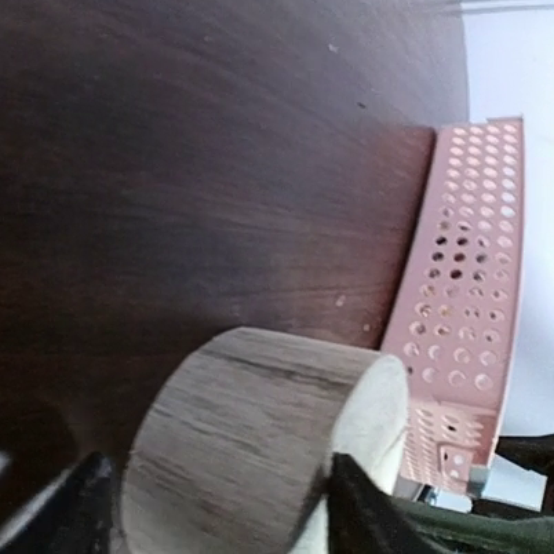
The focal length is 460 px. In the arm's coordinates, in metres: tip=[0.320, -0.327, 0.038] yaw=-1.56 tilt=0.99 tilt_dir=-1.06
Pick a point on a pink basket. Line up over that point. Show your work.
Pink basket: pixel (454, 319)
Spot straight below the gripper: (221, 478)
Offset right in the image ≈ 0.212 m
Offset up in the image ≈ 0.003 m
Image right, in the arm's axes = (cos(yaw), sin(yaw)) = (cos(-1.56), sin(-1.56)) = (0.011, -1.000)
Image up, in the arm's axes = (-sin(yaw), cos(yaw)) = (1.000, 0.011)
Move = offset right × image right + offset up × image up = 0.212 × (0.011, -1.000) + 0.003 × (1.000, 0.011) = (0.005, -0.212) m
Target = tip + move = (0.320, -0.327) + (0.005, -0.212) = (0.325, -0.539) m
Distance to move = √(0.005² + (-0.212)²) = 0.212 m
Already lined up (within 0.02 m)? 0.212 ≥ 0.02, so no
